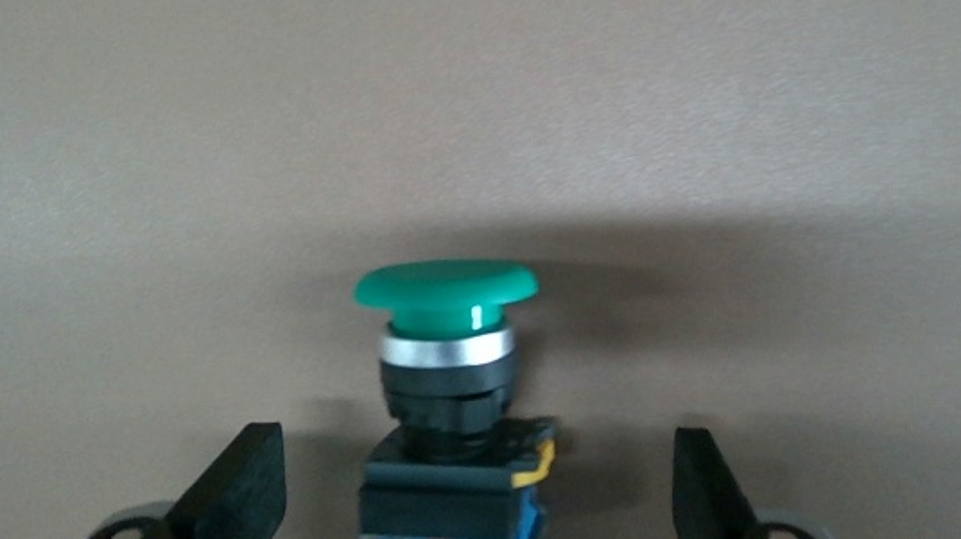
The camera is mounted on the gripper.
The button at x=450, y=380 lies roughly 3.2cm from the fingertips.
